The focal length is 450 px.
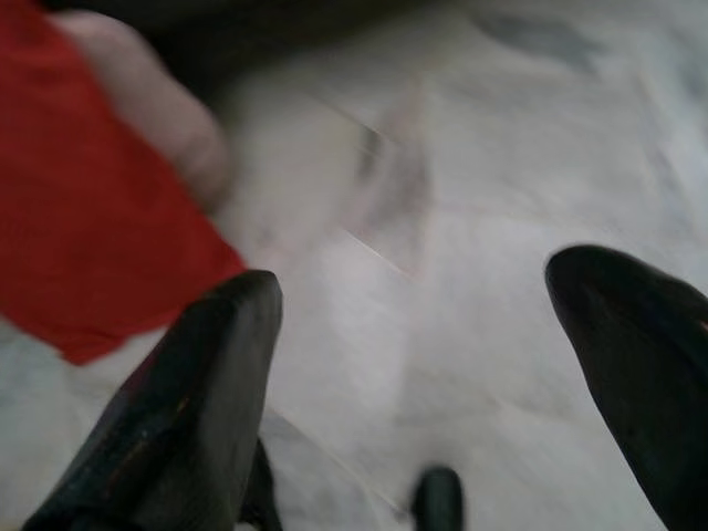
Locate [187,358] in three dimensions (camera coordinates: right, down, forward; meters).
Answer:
(-0.024, 0.014, 0.063)

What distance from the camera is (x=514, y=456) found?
0.608m

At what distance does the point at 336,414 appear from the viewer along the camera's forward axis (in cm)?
65.8

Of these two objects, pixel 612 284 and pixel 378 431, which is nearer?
pixel 612 284

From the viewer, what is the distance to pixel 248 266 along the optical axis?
0.758 m

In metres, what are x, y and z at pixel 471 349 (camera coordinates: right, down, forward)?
(0.171, 0.125, 0.642)

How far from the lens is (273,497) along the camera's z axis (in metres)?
0.649

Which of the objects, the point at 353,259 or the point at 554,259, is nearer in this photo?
the point at 554,259

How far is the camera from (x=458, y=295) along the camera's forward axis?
0.660m

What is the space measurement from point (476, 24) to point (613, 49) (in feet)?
0.791

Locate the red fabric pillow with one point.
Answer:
(79,210)

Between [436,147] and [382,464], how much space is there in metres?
0.502

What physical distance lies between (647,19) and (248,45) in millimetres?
699

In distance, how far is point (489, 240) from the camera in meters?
0.669

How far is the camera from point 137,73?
1.682ft

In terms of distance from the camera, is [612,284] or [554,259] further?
[554,259]

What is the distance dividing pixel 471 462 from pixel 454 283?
252 millimetres

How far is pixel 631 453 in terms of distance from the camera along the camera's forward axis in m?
0.078
